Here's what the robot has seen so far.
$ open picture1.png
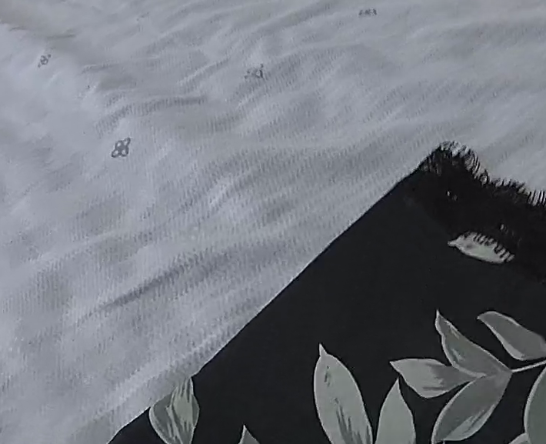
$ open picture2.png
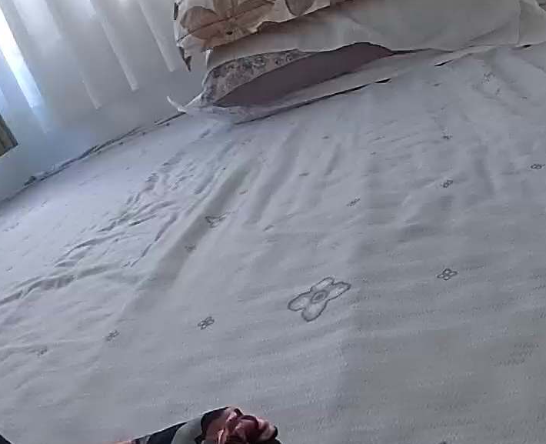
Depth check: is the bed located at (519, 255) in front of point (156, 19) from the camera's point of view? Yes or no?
Yes.
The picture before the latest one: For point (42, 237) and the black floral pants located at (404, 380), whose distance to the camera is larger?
Point (42, 237).
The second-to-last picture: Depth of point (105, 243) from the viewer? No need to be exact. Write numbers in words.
Twenty-three centimetres.
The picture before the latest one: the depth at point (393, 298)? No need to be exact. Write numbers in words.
Eighteen centimetres.
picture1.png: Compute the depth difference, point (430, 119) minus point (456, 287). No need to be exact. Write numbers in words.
Six centimetres.
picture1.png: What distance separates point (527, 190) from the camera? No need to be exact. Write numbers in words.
Twenty centimetres.
